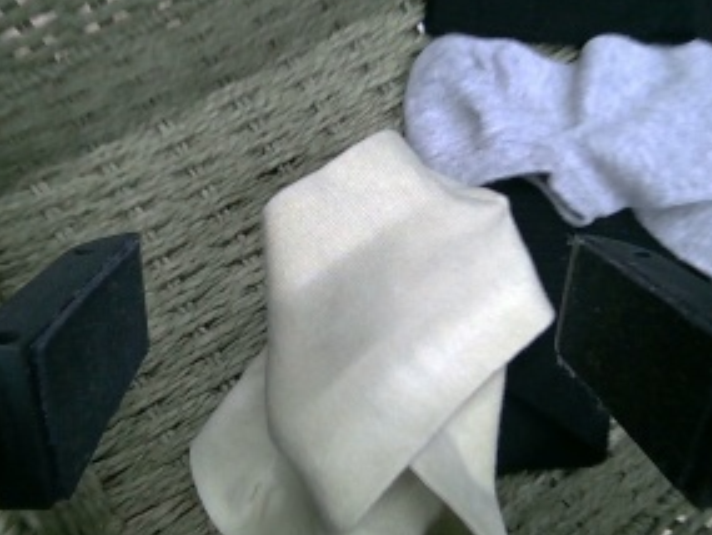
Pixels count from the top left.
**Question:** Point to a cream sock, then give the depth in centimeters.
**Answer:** [390, 328], 15.3 cm

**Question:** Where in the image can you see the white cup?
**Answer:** not found

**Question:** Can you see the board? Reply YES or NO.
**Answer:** NO

